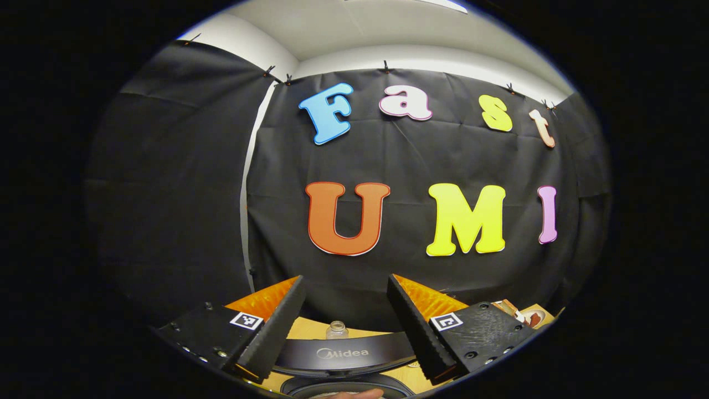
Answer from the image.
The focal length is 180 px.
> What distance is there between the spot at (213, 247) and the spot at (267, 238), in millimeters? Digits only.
229
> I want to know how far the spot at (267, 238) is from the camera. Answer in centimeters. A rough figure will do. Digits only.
62
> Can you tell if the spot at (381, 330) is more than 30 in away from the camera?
No.
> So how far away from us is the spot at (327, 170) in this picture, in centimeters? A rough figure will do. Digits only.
62
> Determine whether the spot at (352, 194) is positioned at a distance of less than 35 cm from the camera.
No.
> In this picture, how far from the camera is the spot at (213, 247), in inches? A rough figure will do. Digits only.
19
